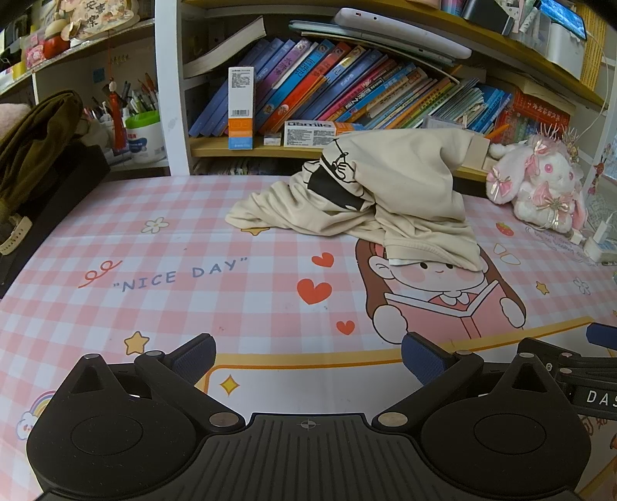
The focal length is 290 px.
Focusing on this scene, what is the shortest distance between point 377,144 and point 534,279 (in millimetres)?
288

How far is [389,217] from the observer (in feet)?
1.119

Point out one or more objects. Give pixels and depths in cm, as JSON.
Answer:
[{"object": "tabletop", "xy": [115, 239], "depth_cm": 29.6}]

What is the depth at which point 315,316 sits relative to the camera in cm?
24.2

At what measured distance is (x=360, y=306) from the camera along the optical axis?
0.254 meters

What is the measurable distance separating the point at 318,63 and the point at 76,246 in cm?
48.7

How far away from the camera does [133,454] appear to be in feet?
0.133

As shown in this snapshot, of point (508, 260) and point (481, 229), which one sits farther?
point (481, 229)

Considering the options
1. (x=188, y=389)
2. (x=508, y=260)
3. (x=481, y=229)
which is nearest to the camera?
(x=188, y=389)

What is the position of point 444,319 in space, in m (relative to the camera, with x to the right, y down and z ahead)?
(0.130, 0.057, 0.247)

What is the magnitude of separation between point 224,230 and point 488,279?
0.324m

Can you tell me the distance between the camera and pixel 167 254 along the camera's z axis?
0.285 metres

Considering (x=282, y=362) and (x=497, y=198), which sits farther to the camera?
(x=497, y=198)

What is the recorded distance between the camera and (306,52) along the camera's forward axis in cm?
40.8

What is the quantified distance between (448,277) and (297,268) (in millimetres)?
169

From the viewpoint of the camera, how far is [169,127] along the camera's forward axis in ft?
1.238

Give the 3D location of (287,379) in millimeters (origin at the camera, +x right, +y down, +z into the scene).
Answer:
(-16, 87, 195)

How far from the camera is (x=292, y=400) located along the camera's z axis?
18.3cm
